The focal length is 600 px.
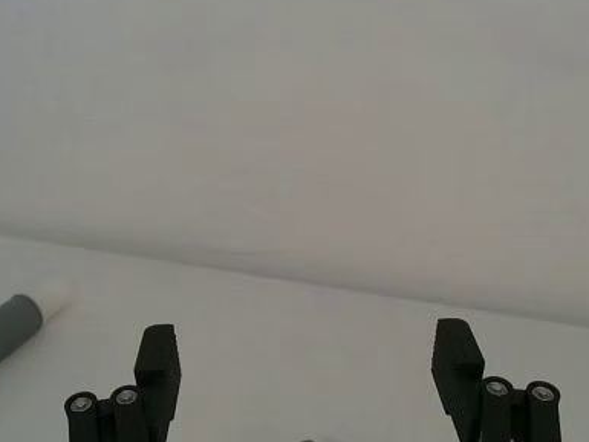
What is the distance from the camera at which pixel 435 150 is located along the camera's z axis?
0.380 m

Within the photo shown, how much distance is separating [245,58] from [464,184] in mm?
158

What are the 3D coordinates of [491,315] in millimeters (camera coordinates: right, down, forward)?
(135, 65, 410)

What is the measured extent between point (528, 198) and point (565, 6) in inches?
4.41

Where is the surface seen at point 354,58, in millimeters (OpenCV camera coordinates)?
(35, -95, 365)

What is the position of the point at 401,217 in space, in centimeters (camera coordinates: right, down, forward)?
(7.2, -0.1, 41.0)

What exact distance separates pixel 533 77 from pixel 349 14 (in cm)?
10.9

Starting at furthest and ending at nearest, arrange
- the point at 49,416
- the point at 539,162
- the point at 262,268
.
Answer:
the point at 262,268
the point at 539,162
the point at 49,416

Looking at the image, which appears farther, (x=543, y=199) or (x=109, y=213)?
(x=109, y=213)

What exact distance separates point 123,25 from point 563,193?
0.294 m

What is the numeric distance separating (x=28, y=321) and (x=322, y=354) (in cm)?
17.8

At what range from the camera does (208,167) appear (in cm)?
42.8

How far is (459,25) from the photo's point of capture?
1.118 ft

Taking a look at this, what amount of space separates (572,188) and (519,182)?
0.102 feet

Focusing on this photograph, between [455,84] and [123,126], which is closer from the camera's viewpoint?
[455,84]

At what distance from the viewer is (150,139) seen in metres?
0.426

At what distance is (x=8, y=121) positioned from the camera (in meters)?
0.441

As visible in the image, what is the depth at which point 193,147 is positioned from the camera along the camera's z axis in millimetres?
421

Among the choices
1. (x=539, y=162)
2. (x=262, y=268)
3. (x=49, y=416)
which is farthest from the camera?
(x=262, y=268)

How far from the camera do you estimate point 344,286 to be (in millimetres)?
450

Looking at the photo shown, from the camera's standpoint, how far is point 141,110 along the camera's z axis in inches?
16.36

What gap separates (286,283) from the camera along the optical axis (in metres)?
0.433

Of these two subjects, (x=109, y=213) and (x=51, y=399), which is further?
(x=109, y=213)
